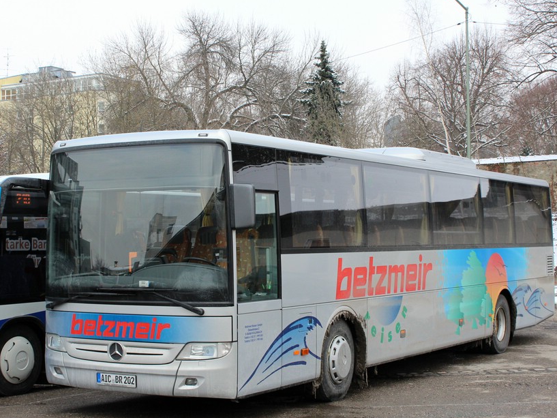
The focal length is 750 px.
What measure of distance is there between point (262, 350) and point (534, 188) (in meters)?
9.32

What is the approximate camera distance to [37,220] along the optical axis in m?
10.3

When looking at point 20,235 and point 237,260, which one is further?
point 20,235

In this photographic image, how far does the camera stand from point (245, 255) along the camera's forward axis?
7.49 meters

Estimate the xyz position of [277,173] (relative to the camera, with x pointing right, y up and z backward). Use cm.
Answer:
(-2, 39, -817)

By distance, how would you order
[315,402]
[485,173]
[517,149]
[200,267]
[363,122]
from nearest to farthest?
[200,267]
[315,402]
[485,173]
[363,122]
[517,149]

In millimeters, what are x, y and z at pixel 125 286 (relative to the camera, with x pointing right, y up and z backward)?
(-1530, -769, -7441)

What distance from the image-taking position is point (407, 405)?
8.83 m

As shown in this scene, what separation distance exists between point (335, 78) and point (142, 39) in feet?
33.5

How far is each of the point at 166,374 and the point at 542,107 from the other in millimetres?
28845

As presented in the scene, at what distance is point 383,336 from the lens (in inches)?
390

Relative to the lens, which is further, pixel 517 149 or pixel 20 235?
pixel 517 149

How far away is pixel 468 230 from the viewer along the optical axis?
12348 mm

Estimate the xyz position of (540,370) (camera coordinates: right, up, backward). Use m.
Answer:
(3.94, -2.43, -11.36)

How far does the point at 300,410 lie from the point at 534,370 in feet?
15.2

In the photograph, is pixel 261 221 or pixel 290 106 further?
pixel 290 106

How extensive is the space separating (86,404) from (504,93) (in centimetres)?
4016

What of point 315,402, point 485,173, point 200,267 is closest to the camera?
point 200,267

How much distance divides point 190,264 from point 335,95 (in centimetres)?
3145

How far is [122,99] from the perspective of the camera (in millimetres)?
35445

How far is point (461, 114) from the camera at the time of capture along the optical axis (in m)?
51.4

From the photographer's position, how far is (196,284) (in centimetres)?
723

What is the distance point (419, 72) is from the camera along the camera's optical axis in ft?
139
